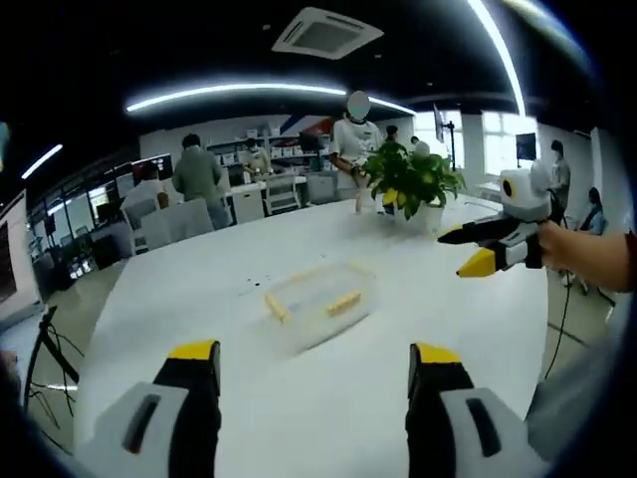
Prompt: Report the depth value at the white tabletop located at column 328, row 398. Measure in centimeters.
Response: ~21.9 cm

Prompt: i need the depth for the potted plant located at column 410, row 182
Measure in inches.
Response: ~24.0 in

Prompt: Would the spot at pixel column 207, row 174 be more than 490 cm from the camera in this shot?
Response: no

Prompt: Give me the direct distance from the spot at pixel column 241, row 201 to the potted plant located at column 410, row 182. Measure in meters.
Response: ~2.580 m

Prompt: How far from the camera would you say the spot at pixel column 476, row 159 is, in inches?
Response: ~144.5 in

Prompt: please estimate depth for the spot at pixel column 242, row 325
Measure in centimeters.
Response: ~36.3 cm

